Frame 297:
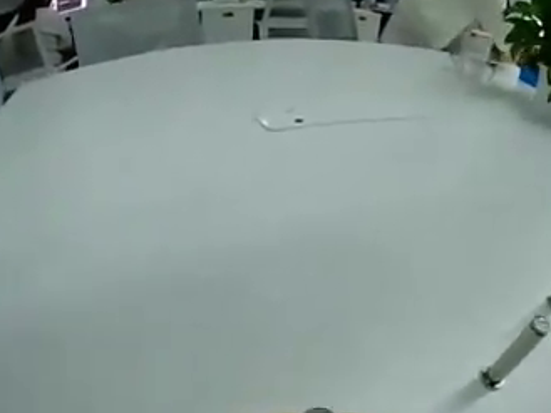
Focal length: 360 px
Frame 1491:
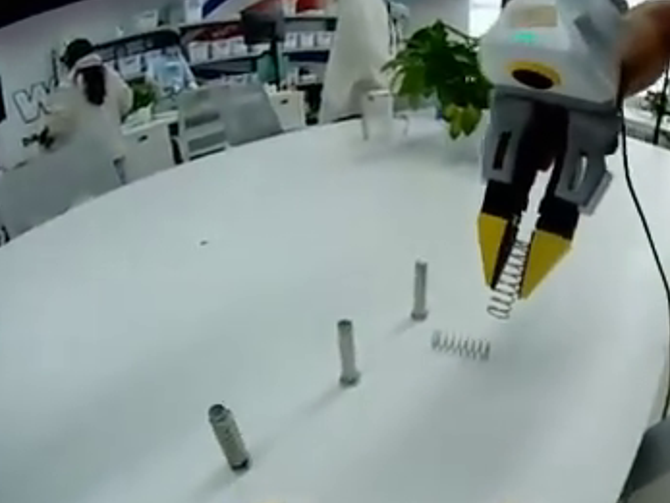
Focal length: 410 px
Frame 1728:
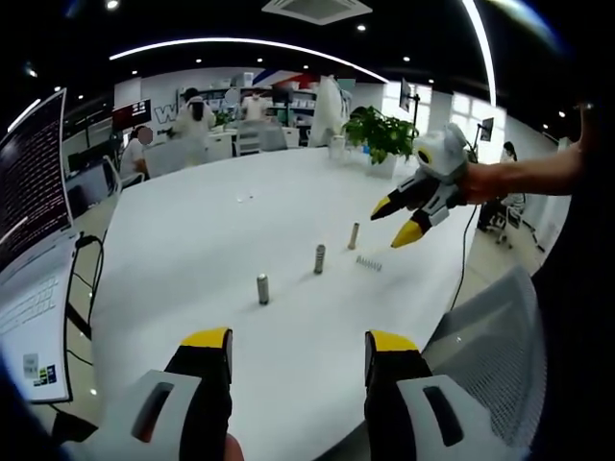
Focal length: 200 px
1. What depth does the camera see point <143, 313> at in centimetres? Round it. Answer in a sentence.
Its depth is about 25cm.
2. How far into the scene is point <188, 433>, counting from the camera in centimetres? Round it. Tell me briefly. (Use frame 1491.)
Maybe 28cm.
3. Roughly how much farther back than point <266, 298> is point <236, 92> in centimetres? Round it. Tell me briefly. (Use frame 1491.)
About 233cm.
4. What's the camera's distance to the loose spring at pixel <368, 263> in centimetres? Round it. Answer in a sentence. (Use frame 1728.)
I'd say 38cm.
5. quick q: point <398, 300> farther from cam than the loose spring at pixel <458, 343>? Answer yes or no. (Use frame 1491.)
yes
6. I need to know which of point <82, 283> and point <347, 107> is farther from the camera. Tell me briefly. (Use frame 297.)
Looks like point <347, 107>.
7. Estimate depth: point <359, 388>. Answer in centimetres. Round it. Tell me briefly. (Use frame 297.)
Depth: 17cm.
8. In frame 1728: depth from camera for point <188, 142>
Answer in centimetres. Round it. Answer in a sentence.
It's roughly 111cm from the lens.
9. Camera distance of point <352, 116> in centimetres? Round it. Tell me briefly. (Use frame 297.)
Approximately 48cm.
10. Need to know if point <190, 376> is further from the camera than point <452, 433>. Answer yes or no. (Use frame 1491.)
yes
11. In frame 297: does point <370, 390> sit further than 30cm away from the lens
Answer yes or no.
no
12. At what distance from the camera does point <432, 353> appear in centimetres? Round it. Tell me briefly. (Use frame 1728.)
Close to 24cm.
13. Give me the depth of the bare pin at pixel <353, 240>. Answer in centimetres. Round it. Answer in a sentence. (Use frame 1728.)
The bare pin at pixel <353, 240> sits about 41cm away.
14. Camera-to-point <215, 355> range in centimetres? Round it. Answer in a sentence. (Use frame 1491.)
I'd estimate 37cm.
